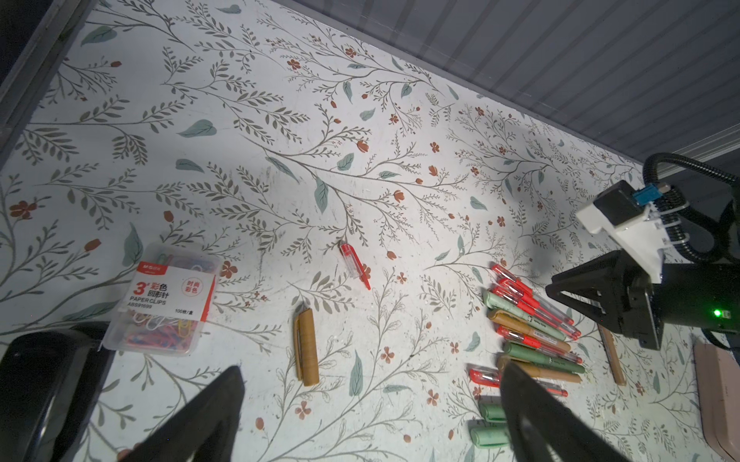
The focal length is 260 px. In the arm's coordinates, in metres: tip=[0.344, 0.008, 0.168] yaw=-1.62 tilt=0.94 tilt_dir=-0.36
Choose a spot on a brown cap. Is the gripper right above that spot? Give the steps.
Brown cap: pixel (308, 348)
Spot straight below the gripper: (304, 362)
Gap right in the image ≈ 0.003 m
Gap up in the image ≈ 0.010 m
Image right, in the arm's axes = (cos(yaw), sin(yaw)) = (cos(-1.62), sin(-1.62)) = (-0.049, -0.999)
Image up, in the arm's axes = (-sin(yaw), cos(yaw)) = (0.999, -0.049)
Move = gap right × image right + gap up × image up = 0.003 × (-0.049, -0.999) + 0.010 × (0.999, -0.049) = (0.010, -0.003) m
Goal = tip + move = (0.344, 0.008) + (0.010, -0.003) = (0.354, 0.005) m
Length of the move = √(0.010² + (-0.003)²) = 0.010 m
Lined up (within 0.02 m)? 0.010 < 0.02, so yes
